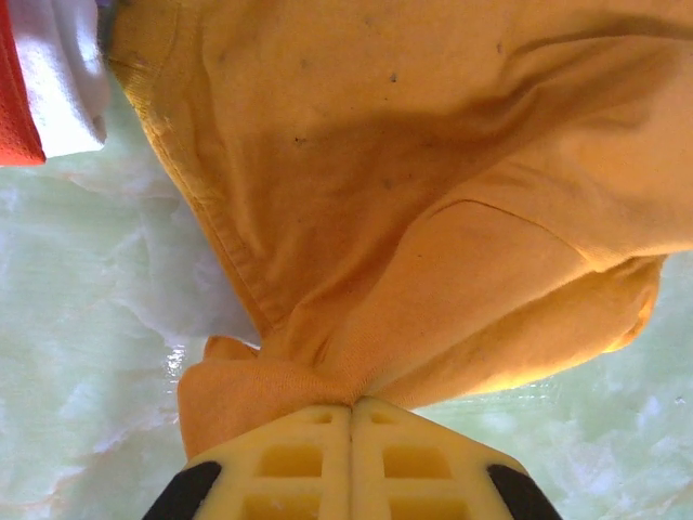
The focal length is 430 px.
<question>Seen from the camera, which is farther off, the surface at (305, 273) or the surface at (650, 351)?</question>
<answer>surface at (650, 351)</answer>
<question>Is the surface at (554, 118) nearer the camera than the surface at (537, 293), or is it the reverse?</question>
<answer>surface at (537, 293)</answer>
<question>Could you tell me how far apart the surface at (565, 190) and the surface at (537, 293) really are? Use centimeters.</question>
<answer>3.4</answer>
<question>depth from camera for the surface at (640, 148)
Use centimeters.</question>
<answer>13.3</answer>
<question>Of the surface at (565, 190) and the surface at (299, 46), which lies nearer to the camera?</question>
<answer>surface at (565, 190)</answer>
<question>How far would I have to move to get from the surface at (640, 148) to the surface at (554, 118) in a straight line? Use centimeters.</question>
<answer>3.6</answer>
